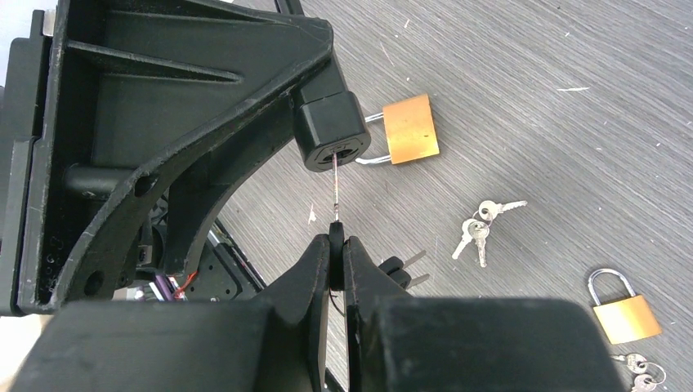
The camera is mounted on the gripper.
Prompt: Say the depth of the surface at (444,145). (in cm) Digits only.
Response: 37

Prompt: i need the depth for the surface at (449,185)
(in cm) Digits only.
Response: 36

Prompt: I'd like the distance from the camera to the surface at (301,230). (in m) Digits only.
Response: 0.42

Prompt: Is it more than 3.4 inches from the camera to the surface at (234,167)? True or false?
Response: true

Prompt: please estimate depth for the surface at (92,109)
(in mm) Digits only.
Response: 109

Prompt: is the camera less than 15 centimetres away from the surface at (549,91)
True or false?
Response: false

